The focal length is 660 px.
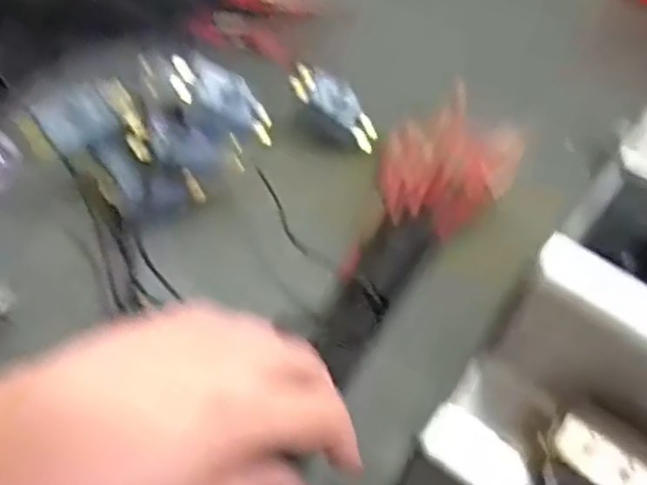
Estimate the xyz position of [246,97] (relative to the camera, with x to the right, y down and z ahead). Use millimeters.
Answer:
(-47, -88, 405)

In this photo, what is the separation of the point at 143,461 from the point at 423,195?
0.264 m

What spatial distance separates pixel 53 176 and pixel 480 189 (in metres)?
0.282

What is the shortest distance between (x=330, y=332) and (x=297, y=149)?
16.4 centimetres

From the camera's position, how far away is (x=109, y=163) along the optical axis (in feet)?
1.342

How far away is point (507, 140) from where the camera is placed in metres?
0.449

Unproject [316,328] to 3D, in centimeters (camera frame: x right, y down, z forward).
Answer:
(-0.4, 4.7, 36.2)

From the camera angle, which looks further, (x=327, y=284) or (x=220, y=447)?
(x=327, y=284)

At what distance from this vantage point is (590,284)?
254 millimetres

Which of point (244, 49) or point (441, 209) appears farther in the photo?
point (244, 49)

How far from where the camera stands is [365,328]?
0.374 meters

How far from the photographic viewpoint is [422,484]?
1.088ft

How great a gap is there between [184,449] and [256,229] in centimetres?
20.9

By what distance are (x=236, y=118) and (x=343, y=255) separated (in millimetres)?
107

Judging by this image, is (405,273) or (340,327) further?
(405,273)

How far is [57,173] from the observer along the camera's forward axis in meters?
0.443

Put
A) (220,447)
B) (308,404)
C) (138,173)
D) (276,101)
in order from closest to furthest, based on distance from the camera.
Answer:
1. (220,447)
2. (308,404)
3. (138,173)
4. (276,101)

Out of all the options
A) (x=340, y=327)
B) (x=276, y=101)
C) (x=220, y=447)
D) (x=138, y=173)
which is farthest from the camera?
(x=276, y=101)

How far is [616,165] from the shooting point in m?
0.295

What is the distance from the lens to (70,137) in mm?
396

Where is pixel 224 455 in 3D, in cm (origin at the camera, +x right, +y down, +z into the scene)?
(-3.5, 7.5, 23.5)

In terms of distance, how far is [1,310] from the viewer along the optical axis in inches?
14.15

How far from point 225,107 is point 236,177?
0.047 meters
